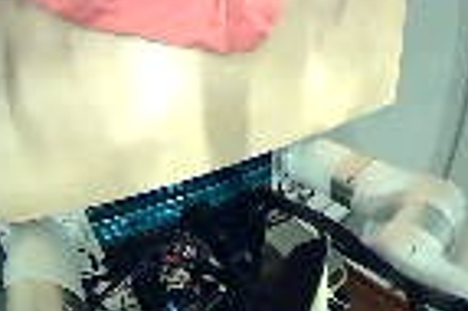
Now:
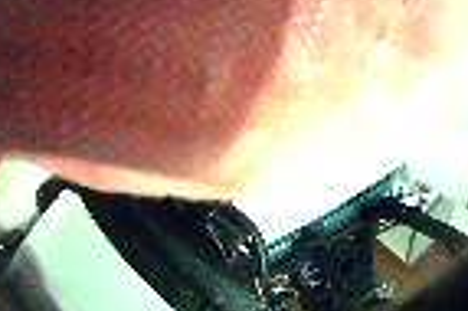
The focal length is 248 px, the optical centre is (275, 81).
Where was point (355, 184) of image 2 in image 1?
[221, 156]
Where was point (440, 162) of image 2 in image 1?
[305, 157]
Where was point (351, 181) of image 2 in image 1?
[217, 152]
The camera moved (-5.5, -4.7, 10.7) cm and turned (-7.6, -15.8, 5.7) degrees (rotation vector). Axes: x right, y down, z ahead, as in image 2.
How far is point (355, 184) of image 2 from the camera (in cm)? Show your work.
In image 1: (221, 156)
Lens distortion: too large to triangulate
Depth by eye ~ 24.0 cm
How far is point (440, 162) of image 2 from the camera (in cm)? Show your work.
In image 1: (305, 157)
Lens distortion: too large to triangulate
Depth by eye ~ 30.4 cm
